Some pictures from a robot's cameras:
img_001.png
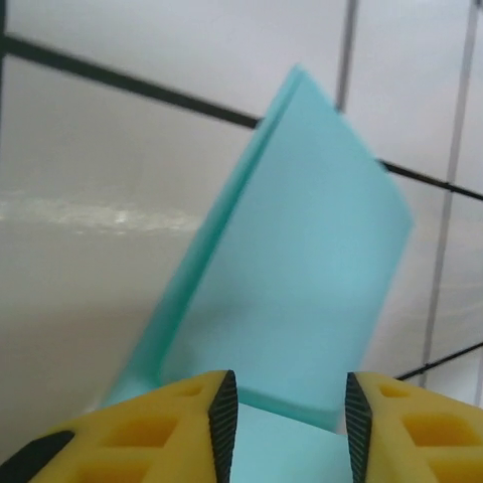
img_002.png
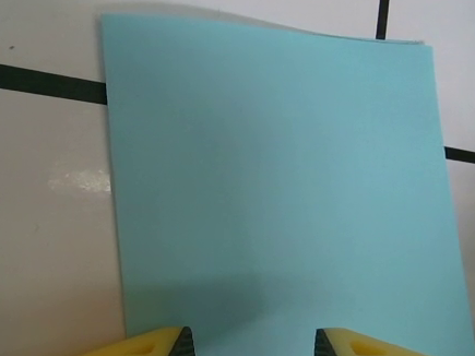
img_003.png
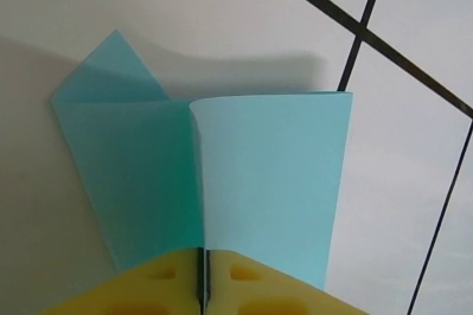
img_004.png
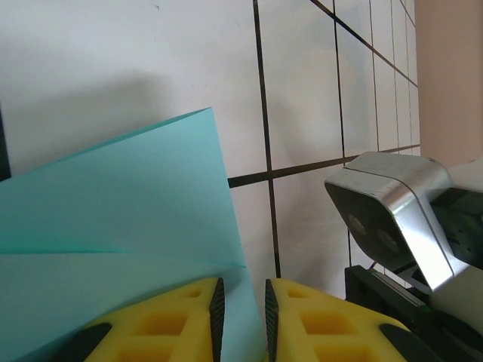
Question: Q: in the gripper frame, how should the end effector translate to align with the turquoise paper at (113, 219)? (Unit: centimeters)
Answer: left 3.1 and up 3.4

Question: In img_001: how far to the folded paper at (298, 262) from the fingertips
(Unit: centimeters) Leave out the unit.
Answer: 5.1

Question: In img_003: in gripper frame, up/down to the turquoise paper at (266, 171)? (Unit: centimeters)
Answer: up 0.5

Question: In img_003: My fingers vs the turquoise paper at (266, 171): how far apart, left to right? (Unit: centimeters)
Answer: right 1.6

